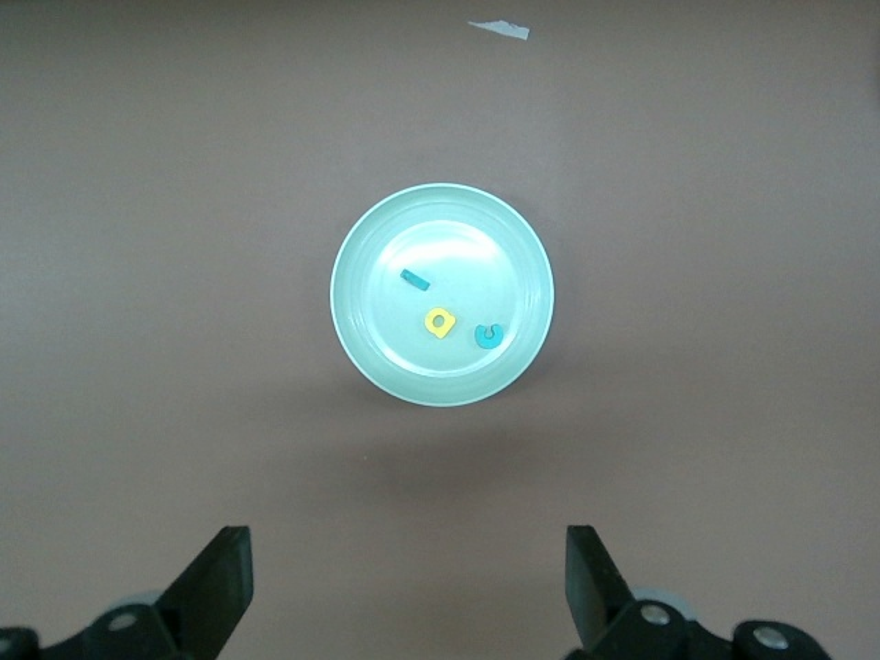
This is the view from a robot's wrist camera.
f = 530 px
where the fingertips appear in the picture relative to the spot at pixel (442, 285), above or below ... Below
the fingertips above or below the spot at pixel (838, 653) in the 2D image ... Above
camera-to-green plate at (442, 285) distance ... 49.0 cm
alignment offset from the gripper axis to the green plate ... Right by 0.8 cm and up by 8.0 cm
